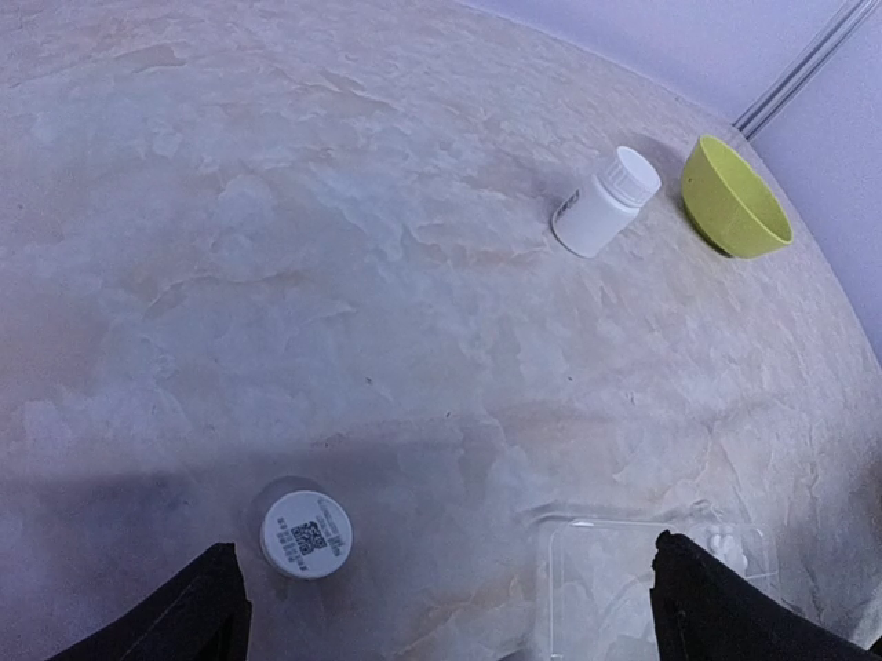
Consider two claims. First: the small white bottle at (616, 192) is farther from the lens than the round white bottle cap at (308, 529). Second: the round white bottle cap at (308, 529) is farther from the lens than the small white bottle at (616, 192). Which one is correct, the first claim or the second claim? the first claim
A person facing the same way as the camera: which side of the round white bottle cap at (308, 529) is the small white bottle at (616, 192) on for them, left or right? right
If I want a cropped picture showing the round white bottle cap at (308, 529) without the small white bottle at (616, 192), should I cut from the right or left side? right
